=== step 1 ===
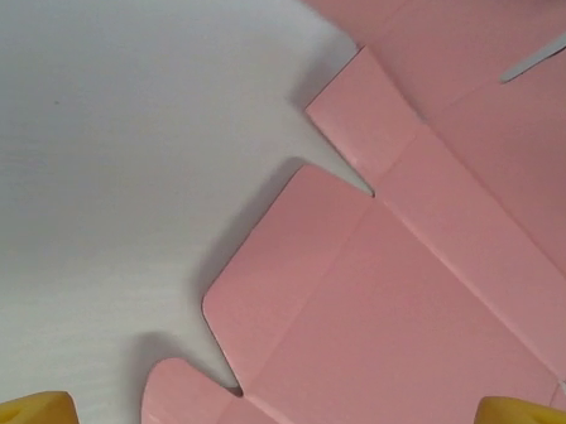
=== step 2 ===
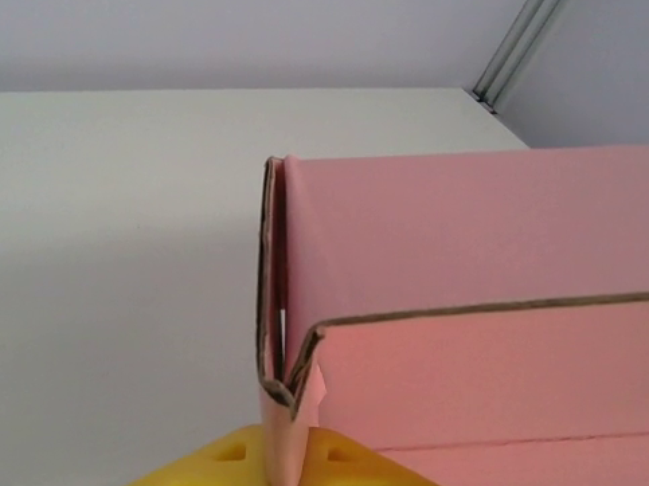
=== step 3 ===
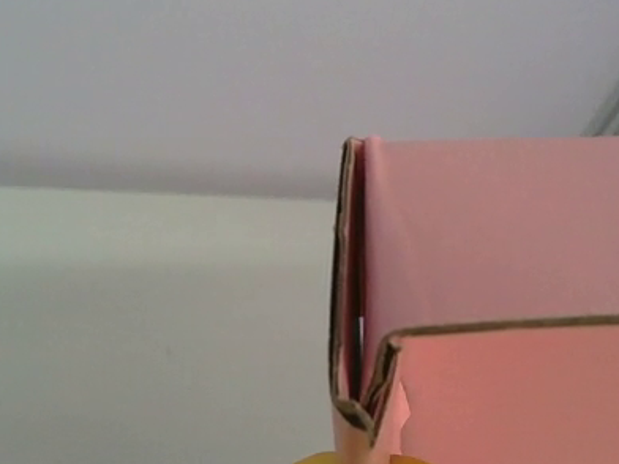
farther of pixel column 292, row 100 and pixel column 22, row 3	pixel column 292, row 100
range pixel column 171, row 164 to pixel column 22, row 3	6.9 inches
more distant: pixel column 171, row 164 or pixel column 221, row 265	pixel column 171, row 164
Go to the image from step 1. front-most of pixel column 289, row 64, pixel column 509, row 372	pixel column 289, row 64
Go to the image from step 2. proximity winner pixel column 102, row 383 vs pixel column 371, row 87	pixel column 102, row 383
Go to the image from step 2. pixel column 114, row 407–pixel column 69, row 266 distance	4.0 inches
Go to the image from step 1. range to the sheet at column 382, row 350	8.4 inches
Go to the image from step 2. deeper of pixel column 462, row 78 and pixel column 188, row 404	pixel column 462, row 78
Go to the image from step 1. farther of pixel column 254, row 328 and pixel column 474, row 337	pixel column 474, row 337
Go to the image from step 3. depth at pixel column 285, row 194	25.5 inches
